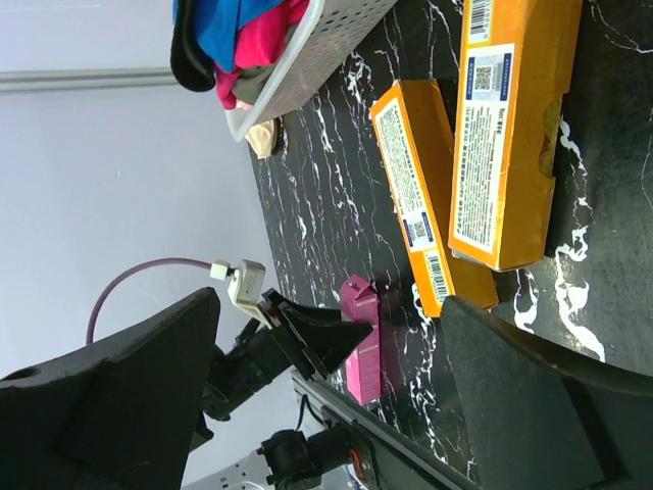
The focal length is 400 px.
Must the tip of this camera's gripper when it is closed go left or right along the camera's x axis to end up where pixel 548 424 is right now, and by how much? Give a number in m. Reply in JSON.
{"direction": "right", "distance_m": 0.043}

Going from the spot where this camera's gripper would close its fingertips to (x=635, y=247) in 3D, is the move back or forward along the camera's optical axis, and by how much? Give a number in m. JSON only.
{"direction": "forward", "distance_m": 0.064}

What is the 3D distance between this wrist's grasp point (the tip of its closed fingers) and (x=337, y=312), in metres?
0.377

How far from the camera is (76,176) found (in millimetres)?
811

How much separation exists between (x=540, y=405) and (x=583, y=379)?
1.1 centimetres

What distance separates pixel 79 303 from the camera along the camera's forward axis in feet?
2.662

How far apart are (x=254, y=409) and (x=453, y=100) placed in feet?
2.804

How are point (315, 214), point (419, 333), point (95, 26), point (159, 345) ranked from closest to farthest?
point (159, 345) → point (419, 333) → point (315, 214) → point (95, 26)

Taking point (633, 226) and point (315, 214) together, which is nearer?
point (633, 226)

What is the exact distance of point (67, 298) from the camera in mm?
804

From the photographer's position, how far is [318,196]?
58.9 cm

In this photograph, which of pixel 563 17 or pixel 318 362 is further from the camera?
pixel 318 362

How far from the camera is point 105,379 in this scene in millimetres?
77

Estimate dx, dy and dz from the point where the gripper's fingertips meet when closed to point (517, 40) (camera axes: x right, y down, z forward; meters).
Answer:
(0.098, -0.127, 0.055)

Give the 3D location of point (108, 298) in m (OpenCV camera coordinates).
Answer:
(-0.465, 0.103, 0.831)

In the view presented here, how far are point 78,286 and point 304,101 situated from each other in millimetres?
621

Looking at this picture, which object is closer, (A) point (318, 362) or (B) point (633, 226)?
(B) point (633, 226)

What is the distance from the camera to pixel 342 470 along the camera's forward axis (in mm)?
759

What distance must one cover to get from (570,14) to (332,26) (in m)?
0.169

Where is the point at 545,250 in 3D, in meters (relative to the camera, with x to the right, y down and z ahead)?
(0.142, 0.001, 0.263)

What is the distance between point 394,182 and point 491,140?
0.108m

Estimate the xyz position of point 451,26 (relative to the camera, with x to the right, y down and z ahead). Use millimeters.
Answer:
(90, -166, 294)

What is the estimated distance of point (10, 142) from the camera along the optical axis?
2.518ft

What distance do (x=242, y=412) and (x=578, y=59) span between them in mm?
933

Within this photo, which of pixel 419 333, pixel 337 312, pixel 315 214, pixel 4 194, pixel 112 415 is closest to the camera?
pixel 112 415

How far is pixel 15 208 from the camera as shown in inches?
30.37

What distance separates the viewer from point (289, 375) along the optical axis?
0.982 m
